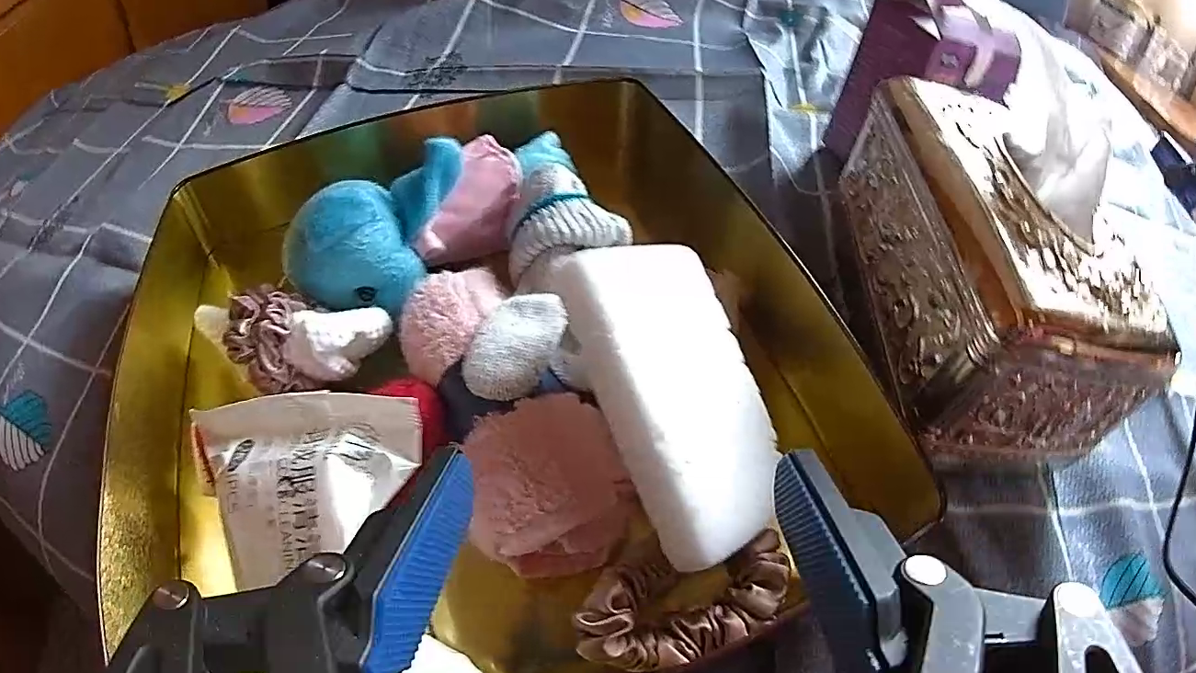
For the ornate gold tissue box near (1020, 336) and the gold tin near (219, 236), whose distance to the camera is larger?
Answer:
That's the gold tin.
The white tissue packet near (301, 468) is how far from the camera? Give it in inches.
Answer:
It's about 5 inches away.
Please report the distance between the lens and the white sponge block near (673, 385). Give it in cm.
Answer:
Maybe 16 centimetres.
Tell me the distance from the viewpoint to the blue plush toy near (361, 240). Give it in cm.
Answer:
The blue plush toy near (361, 240) sits about 20 centimetres away.
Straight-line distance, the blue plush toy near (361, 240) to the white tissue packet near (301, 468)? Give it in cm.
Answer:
About 9 centimetres, straight-line.
